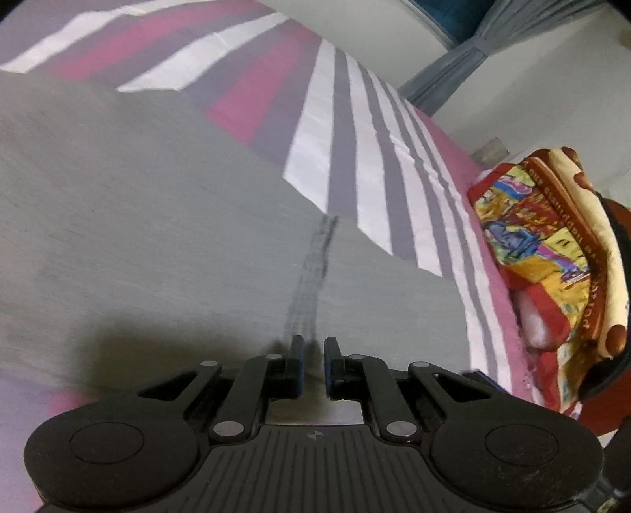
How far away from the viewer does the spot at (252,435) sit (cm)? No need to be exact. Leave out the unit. 6
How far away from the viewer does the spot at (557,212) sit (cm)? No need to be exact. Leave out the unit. 59
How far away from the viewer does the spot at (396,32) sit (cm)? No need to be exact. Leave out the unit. 131
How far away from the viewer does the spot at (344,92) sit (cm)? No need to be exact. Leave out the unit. 56
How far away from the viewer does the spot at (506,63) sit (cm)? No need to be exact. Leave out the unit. 131
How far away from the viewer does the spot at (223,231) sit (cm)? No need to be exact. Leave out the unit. 20
